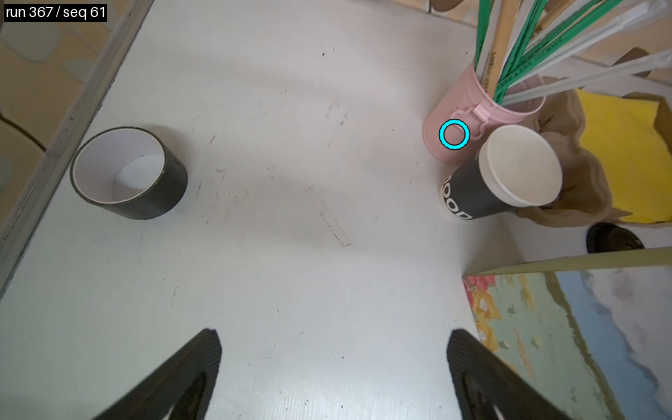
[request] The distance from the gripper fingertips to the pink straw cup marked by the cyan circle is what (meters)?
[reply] 0.31 meters.
